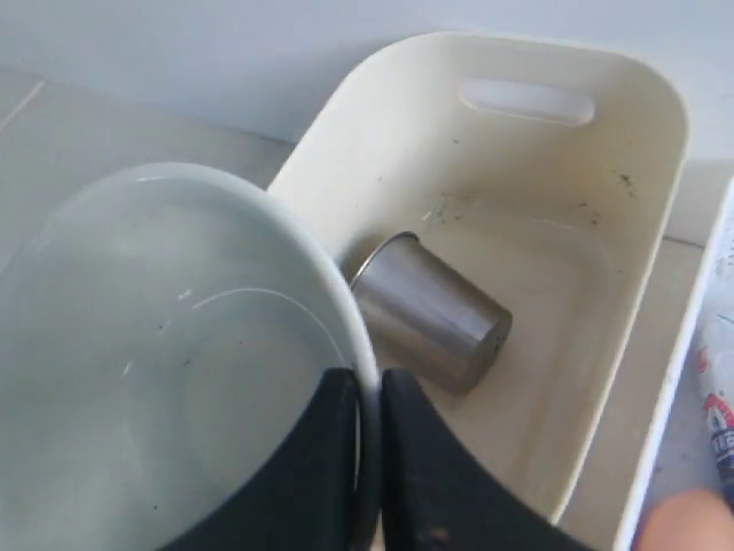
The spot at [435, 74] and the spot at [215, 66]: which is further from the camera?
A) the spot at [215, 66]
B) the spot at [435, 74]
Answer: A
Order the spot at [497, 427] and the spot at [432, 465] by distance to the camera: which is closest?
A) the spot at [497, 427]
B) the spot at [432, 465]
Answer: B
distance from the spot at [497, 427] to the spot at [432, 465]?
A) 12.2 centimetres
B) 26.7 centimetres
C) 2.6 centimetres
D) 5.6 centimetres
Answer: B
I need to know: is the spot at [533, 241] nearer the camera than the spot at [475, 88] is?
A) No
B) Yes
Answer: A
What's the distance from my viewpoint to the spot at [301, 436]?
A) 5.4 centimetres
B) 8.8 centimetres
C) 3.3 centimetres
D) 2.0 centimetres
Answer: B
